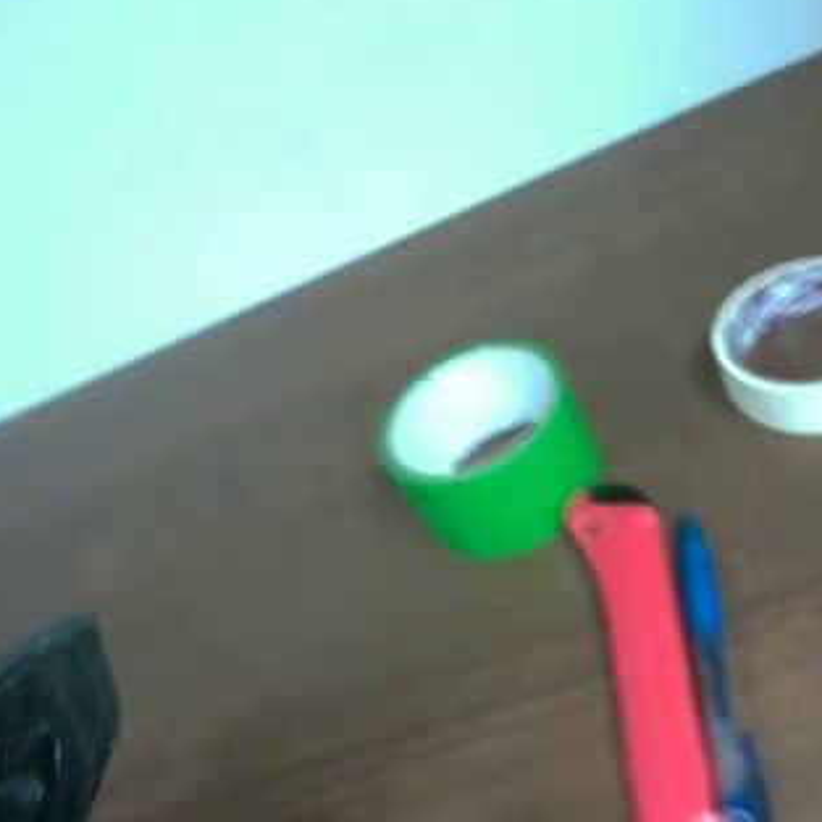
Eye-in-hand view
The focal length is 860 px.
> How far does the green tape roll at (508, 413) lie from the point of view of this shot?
Maybe 42.3 cm.
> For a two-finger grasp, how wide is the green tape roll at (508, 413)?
8.0 cm or so.
